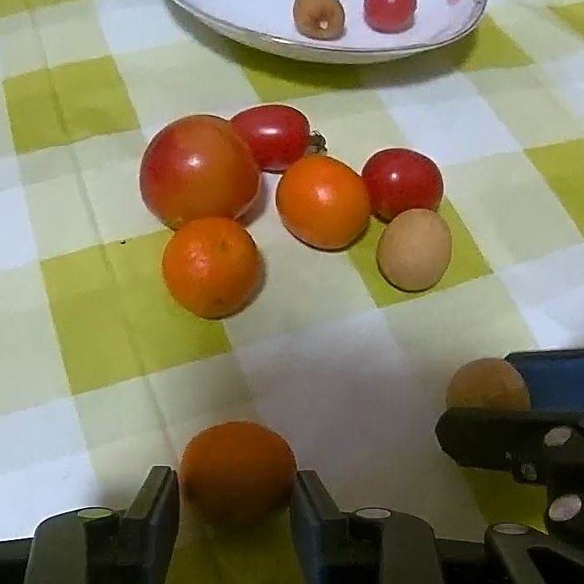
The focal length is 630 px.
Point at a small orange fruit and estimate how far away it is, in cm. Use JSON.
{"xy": [238, 471], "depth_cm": 14.8}
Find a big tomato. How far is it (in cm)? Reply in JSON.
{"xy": [200, 169], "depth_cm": 20.6}
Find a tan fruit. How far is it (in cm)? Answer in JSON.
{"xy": [413, 249], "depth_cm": 21.4}
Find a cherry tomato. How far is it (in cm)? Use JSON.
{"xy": [390, 2], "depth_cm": 27.8}
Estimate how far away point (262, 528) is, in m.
0.183
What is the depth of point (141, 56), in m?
0.281
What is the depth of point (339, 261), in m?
0.234
